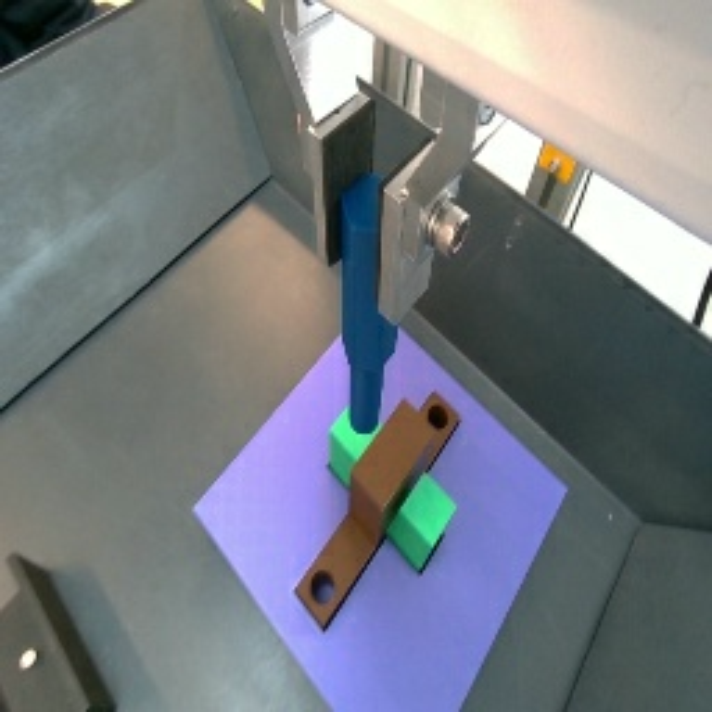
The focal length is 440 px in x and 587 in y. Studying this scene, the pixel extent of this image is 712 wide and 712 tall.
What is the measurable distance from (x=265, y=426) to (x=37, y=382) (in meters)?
0.28

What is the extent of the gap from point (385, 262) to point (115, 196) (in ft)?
1.59

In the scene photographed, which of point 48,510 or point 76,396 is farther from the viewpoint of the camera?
point 76,396

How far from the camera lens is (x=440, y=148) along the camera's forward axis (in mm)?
102

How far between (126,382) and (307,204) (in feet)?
0.91

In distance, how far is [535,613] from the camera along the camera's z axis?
15.28 inches

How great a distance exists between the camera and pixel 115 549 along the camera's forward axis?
40.1cm

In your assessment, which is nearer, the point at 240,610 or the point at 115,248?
the point at 240,610

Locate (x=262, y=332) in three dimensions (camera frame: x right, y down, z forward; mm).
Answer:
(-99, -20, 504)

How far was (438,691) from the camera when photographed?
0.32m

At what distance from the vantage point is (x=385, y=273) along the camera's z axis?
130 millimetres

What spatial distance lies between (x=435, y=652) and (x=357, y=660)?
5.9 cm

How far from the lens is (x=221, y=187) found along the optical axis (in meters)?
0.57

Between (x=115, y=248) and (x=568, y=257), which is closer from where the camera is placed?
(x=568, y=257)

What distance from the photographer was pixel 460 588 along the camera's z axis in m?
0.34

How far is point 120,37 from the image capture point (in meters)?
0.50

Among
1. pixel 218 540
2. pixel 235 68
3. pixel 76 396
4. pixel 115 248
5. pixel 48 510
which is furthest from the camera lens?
pixel 235 68

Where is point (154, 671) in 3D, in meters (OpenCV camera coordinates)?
(-0.163, 0.200, 0.362)

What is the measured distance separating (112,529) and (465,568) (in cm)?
32.5

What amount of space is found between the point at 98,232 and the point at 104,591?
0.967 feet

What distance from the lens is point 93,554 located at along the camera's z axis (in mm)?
399

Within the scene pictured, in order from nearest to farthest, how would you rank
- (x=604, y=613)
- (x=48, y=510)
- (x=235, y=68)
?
(x=604, y=613) → (x=48, y=510) → (x=235, y=68)

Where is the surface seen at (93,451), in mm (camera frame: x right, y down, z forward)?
(-260, 74, 440)
